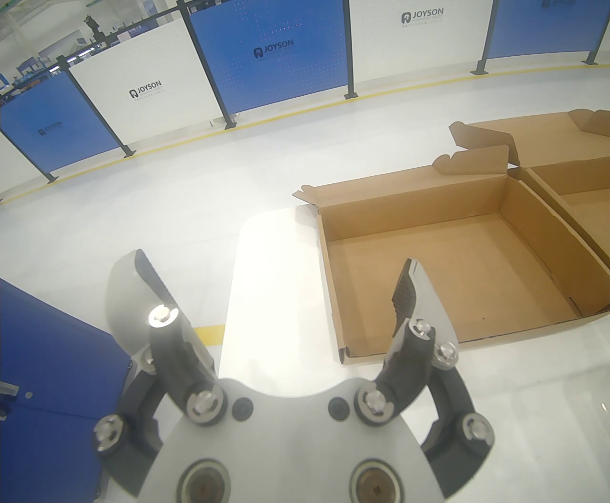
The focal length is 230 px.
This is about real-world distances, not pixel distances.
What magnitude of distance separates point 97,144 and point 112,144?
0.655 ft

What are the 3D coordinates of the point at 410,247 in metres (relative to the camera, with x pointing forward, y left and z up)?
(0.370, -0.188, 0.005)

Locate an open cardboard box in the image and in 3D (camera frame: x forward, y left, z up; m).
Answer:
(414, 199), at (0.365, -0.193, 0.083)

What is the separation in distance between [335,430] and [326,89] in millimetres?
3245

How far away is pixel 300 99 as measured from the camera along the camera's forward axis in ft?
9.165

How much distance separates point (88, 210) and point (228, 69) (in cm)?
211.1

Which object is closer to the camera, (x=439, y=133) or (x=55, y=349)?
(x=55, y=349)

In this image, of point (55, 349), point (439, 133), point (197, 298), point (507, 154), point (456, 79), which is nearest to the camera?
point (507, 154)

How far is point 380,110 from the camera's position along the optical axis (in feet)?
7.650

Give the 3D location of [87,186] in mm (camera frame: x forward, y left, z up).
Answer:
(2660, 2552, 794)

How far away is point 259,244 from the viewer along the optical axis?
17.71 inches

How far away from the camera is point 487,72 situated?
2.485 m

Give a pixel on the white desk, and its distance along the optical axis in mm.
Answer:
(270,333), 335 mm

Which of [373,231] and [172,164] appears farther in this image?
[172,164]

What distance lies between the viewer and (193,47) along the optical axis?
2214 millimetres

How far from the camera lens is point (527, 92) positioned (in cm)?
206.1

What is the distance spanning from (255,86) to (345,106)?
1.057 meters

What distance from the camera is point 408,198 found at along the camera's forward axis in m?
0.364

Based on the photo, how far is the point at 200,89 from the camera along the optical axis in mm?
2536
